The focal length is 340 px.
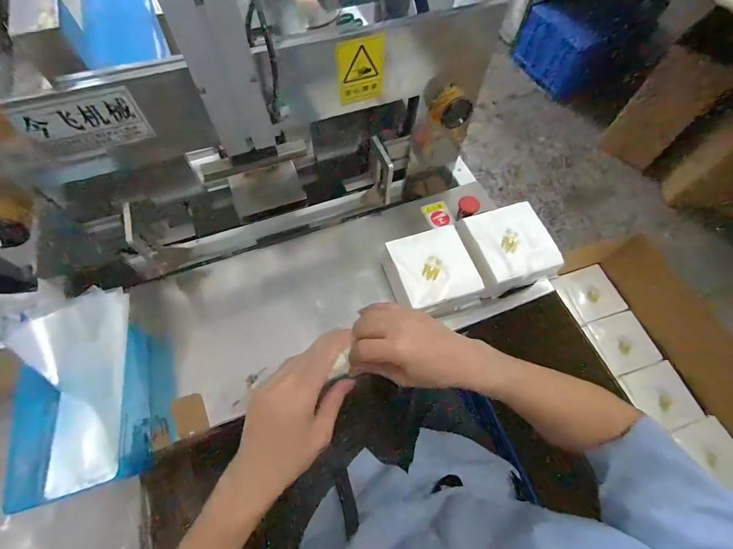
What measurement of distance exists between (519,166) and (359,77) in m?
1.532

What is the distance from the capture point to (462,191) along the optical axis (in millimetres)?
682

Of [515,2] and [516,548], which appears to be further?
[515,2]

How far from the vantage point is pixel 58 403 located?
17.83 inches

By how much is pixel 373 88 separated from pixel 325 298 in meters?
0.417

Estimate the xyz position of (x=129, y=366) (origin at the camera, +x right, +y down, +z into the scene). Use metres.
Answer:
(-0.306, 0.119, 0.433)

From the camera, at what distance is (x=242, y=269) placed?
26.16 inches

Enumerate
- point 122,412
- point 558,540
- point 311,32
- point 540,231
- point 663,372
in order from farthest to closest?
point 663,372 > point 311,32 > point 540,231 > point 122,412 > point 558,540

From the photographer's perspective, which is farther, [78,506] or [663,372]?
[663,372]

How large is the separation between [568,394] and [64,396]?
2.048 feet

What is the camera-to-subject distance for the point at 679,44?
1.392 meters

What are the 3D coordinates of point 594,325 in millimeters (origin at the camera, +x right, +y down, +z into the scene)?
(505, 112, 744)

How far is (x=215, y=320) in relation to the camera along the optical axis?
24.39 inches

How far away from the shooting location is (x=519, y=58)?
2107 millimetres

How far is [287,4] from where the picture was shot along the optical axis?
54.7cm

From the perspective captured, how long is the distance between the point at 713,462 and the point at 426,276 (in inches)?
27.86

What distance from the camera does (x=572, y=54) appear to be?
6.070 ft

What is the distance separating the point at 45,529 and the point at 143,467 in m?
0.299

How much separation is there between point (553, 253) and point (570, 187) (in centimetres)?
130.3

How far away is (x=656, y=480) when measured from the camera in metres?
0.290

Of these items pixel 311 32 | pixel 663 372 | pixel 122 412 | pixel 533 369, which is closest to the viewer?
pixel 533 369

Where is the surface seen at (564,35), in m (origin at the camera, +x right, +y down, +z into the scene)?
(1.079, -1.301, 1.826)

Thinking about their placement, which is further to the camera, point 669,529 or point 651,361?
point 651,361
